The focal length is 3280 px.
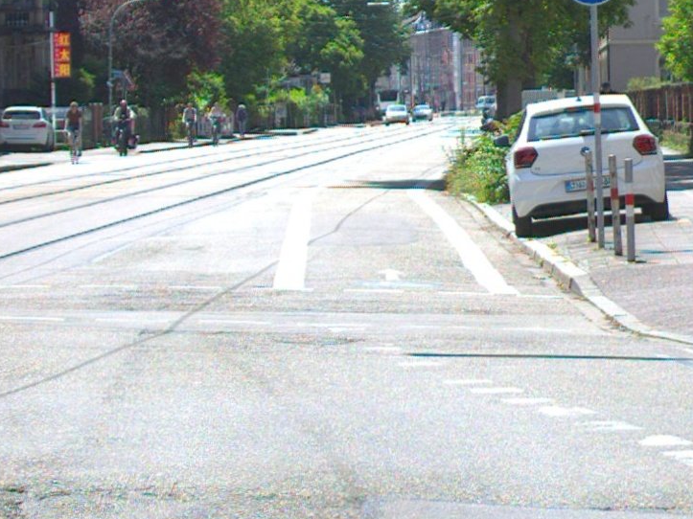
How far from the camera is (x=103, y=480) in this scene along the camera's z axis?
12922mm

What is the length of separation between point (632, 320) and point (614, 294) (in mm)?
2715

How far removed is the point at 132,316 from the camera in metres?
22.9

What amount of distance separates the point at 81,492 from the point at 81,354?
6859 mm

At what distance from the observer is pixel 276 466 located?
43.7ft

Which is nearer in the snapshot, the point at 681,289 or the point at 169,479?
the point at 169,479

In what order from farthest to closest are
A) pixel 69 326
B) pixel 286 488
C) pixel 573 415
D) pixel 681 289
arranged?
pixel 681 289, pixel 69 326, pixel 573 415, pixel 286 488

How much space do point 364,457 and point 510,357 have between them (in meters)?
5.89

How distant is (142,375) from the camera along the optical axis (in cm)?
1823

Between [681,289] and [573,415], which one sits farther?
[681,289]

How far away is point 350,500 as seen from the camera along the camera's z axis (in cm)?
1228

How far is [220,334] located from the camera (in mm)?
21435

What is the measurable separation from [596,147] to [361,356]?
52.9 ft

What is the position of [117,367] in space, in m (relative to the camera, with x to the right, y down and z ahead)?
(-1.31, 0.61, 18.83)

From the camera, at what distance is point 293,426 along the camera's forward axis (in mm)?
15180

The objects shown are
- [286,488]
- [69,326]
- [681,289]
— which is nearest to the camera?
[286,488]

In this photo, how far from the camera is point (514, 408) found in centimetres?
1613

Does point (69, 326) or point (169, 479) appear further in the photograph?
point (69, 326)

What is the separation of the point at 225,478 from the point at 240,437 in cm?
143

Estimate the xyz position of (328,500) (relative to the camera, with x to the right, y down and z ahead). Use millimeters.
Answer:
(-67, 888, 12263)

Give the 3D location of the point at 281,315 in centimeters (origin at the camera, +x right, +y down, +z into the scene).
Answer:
(-46, 40, 2328)

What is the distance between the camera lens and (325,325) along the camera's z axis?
22.4m

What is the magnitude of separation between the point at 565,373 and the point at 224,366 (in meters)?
2.00
